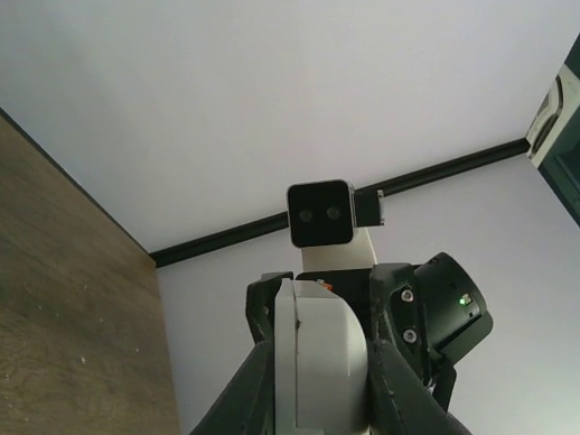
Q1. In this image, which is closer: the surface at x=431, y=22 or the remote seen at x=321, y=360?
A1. The remote seen at x=321, y=360

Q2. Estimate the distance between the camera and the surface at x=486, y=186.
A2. 1029 mm

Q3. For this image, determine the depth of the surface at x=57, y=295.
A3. 556 mm

